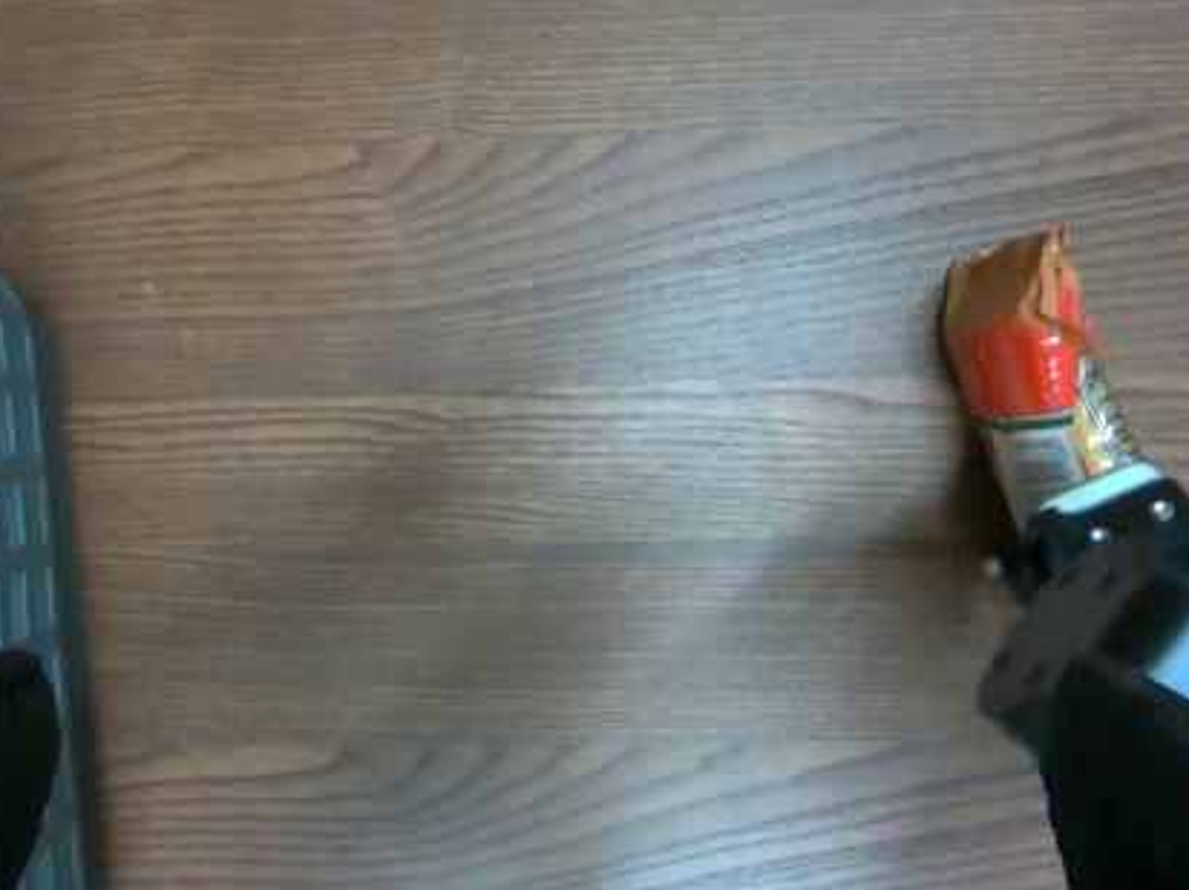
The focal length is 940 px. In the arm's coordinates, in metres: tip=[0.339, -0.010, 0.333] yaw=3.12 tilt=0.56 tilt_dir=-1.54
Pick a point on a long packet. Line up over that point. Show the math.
Long packet: pixel (1014, 318)
Going straight down, the gripper lands at: (555, 521)
Gap right in the picture ~ 0.186 m
Gap up in the picture ~ 0.088 m
Picture right, in the arm's axes = (cos(yaw), sin(yaw)) = (cos(3.12), sin(3.12)) = (-1.000, 0.022)
Picture up, in the arm's axes = (-sin(yaw), cos(yaw)) = (-0.022, -1.000)
Move = gap right * picture right + gap up * picture up = 0.186 * (-1.000, 0.022) + 0.088 * (-0.022, -1.000) = (-0.188, -0.084) m
Goal = tip + move = (0.339, -0.010) + (-0.188, -0.084) = (0.151, -0.094) m
Distance to move = sqrt((-0.188)**2 + (-0.084)**2) = 0.206 m
Already lined up (within 0.02 m)? 0.206 >= 0.02, so no
